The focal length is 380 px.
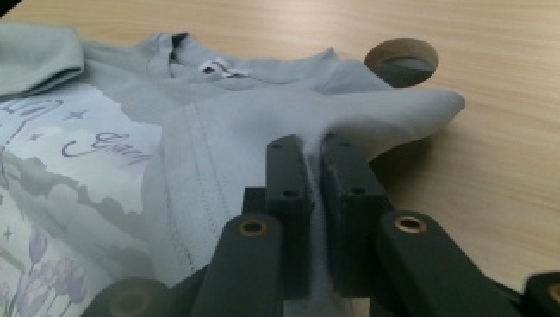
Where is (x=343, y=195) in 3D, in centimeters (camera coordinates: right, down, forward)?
(1.3, 0.8, 7.7)

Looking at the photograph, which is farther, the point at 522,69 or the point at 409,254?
the point at 522,69

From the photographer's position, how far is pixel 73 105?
221 mm

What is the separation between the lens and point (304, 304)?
8.3 cm

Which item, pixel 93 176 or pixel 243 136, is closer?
pixel 243 136

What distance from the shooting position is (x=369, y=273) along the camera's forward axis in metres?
0.080

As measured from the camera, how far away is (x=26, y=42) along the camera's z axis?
24.4 cm

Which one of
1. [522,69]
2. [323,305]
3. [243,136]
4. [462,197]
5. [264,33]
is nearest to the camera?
[323,305]

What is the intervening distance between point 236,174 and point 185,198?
20 millimetres

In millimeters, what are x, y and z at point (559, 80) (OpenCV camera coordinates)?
(164, -46, 218)

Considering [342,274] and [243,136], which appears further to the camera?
[243,136]

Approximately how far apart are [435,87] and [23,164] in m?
0.241

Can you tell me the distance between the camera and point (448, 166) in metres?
0.207

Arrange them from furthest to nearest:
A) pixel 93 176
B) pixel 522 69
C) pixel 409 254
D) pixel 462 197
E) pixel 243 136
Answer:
1. pixel 522 69
2. pixel 462 197
3. pixel 93 176
4. pixel 243 136
5. pixel 409 254

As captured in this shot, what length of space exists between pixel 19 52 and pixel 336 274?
0.265m

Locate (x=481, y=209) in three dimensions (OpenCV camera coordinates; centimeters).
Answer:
(10.1, 2.5, 19.0)

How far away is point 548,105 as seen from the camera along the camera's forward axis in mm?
211

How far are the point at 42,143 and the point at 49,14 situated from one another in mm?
353

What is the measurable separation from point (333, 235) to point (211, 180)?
2.41 inches

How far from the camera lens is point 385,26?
28.1 centimetres

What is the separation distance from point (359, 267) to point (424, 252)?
2.0cm

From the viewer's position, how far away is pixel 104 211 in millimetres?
167

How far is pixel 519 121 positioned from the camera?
21.1 centimetres
